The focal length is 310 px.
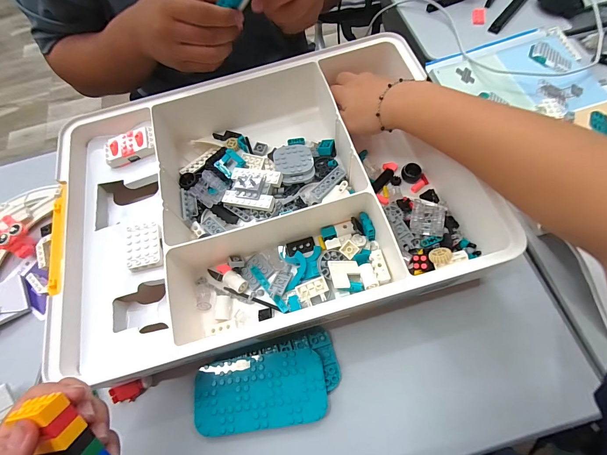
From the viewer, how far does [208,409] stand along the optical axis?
11.37 inches

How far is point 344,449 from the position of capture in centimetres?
27.7

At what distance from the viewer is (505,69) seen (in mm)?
437

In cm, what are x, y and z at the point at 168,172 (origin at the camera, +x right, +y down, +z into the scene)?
(-15.4, -6.3, 34.8)

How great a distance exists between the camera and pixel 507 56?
444 millimetres

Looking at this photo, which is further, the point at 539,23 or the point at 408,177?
the point at 539,23

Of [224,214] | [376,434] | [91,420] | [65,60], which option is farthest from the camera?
[65,60]

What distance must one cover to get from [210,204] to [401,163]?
0.239m

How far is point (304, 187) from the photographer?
0.373m

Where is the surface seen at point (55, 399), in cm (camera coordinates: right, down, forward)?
(-15.0, 10.4, 18.5)

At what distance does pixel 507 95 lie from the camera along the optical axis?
0.417 meters

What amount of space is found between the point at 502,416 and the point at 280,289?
0.756ft

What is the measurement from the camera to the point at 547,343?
303mm

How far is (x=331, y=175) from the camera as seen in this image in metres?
0.368

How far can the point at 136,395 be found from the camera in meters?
0.312

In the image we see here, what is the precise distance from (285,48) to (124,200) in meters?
0.397

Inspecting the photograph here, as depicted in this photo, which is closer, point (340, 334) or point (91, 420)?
point (91, 420)

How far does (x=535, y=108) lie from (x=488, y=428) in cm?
38.5

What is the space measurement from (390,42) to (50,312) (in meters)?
0.459

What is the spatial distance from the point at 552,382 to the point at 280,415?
257 mm

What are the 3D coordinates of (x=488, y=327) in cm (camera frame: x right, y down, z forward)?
(18.7, 10.1, 30.9)

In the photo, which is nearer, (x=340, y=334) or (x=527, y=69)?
(x=340, y=334)

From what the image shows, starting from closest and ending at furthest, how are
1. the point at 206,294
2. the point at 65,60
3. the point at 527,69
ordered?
the point at 206,294 → the point at 527,69 → the point at 65,60
